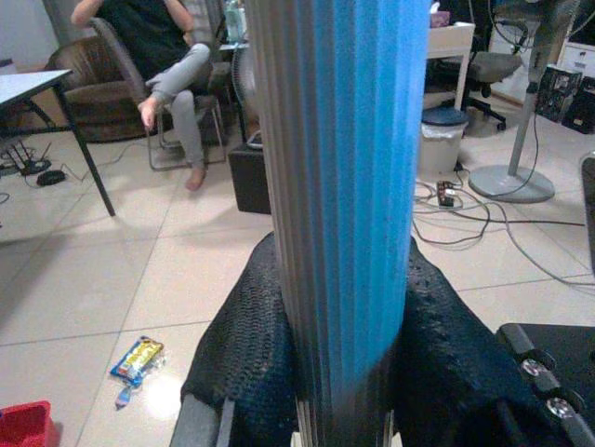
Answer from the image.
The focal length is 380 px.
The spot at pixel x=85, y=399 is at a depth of 1048 millimetres.
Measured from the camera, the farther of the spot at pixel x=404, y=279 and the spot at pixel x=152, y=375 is the spot at pixel x=152, y=375.
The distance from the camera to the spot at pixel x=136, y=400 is 1034 millimetres.
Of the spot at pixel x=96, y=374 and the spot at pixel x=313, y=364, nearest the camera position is the spot at pixel x=313, y=364.
